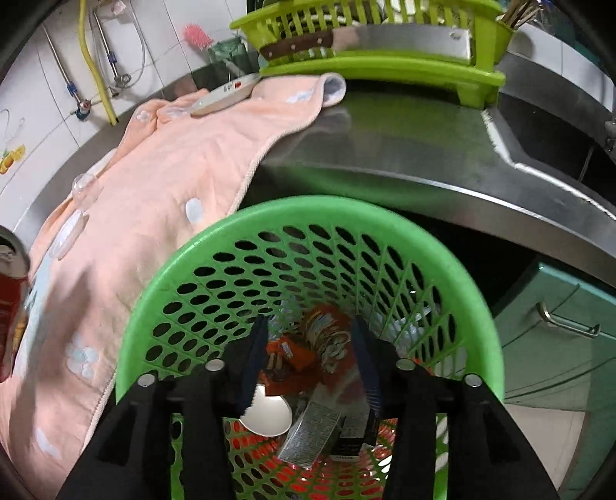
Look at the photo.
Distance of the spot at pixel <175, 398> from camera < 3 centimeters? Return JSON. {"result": false}
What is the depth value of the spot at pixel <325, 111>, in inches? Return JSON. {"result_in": 9.8}
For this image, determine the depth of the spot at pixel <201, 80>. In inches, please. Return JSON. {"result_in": 17.2}
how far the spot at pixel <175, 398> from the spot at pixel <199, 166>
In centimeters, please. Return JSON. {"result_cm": 22.1}
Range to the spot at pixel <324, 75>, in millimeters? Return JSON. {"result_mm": 229}
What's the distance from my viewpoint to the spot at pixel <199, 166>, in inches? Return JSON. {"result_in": 8.4}
